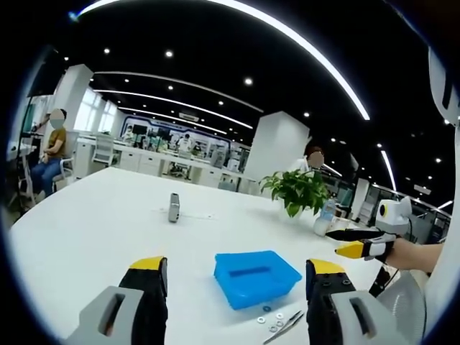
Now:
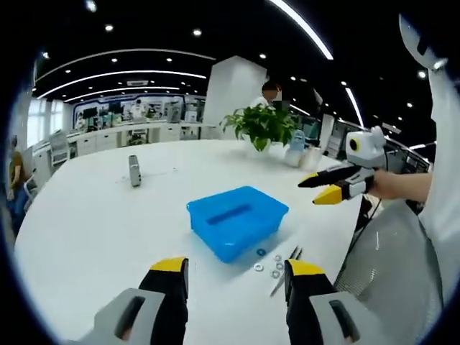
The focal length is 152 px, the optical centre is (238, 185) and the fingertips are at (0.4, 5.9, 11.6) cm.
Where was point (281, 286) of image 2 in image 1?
[275, 338]
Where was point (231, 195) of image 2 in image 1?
[255, 255]
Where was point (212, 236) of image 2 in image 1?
[229, 286]
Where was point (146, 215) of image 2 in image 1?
[177, 251]
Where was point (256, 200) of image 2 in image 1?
[276, 265]
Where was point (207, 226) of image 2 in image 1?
[228, 276]
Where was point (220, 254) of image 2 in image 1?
[232, 301]
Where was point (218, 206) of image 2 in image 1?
[241, 263]
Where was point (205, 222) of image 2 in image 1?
[227, 273]
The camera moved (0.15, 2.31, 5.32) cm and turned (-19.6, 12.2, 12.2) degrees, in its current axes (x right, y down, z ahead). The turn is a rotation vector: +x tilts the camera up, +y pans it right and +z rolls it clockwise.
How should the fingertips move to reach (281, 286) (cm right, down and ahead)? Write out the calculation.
Same point in image 1: (275, 338)
Lens distortion: too large to triangulate
Depth: about 18.5 cm
Right of the camera: about 6.4 cm
Down from the camera: about 15.0 cm
Offset = (right, down, depth) - fingertips = (6.4, 15.0, 18.5) - (0.4, 5.9, 11.6) = (6.0, 9.1, 6.9) cm
If I closed now, would that point be between the fingertips? no
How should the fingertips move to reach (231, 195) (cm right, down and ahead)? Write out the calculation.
Same point in image 1: (255, 255)
Lens distortion: small
Without the rotation = (255, 255) rotated by (19.6, -12.2, -12.2) degrees = (230, 197)
Shift in y = 197 - 195 = 2 px, too small to triangulate
Depth: about 32.6 cm
Right of the camera: about -1.6 cm
Down from the camera: about 2.0 cm
Offset = (right, down, depth) - fingertips = (-1.6, 2.0, 32.6) - (0.4, 5.9, 11.6) = (-2.0, -3.9, 21.0) cm
If I closed now, would that point be between the fingertips? no
